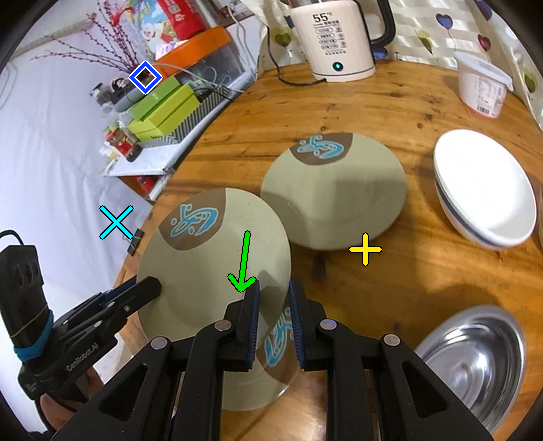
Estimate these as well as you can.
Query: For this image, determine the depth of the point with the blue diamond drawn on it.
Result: About 379 mm
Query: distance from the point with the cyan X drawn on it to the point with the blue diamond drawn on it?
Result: About 818 mm
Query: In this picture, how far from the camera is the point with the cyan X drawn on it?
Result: About 909 mm
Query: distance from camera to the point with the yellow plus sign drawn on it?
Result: About 170 mm
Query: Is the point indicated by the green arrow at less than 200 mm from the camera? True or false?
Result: True
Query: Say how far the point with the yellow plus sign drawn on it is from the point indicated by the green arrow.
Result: About 111 mm
